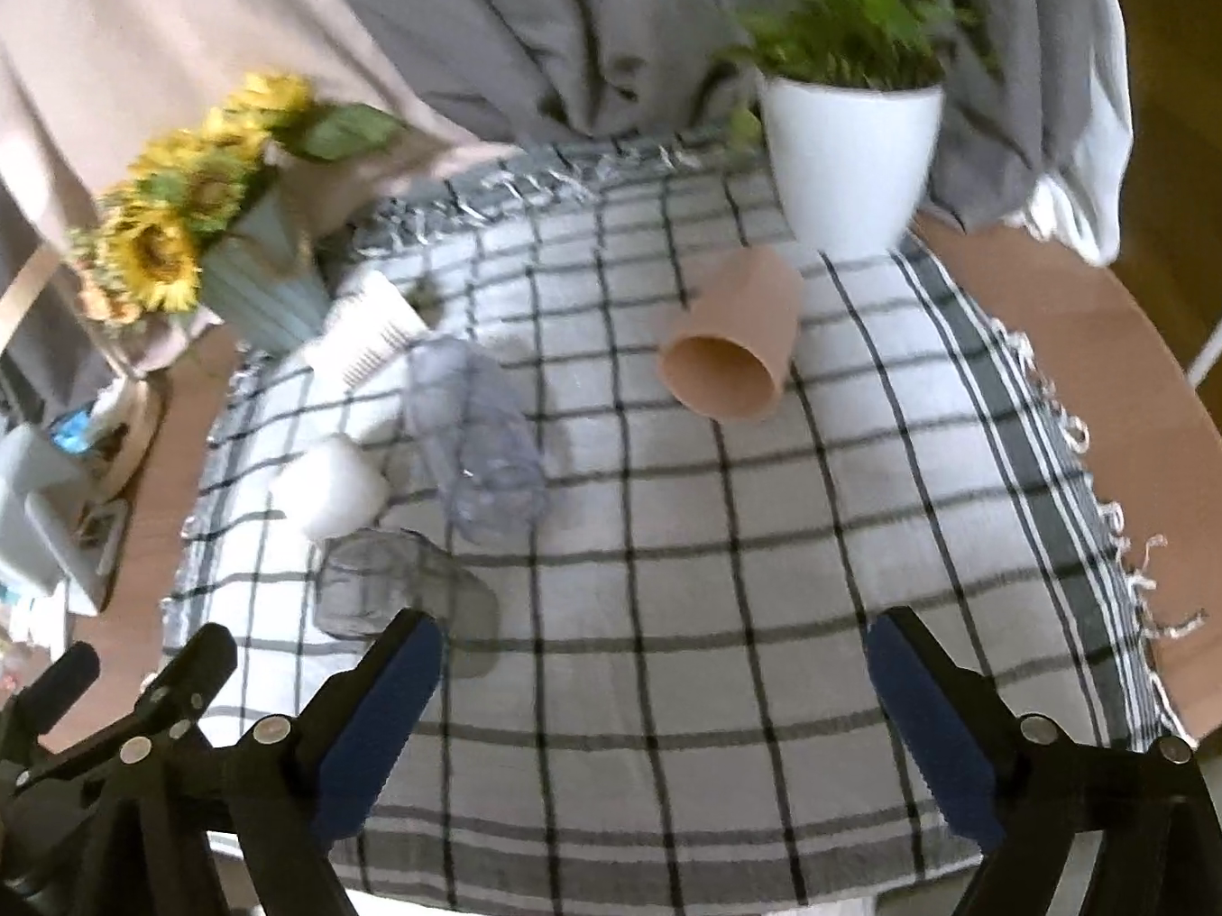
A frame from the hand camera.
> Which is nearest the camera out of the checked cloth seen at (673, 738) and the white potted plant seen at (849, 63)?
That's the checked cloth.
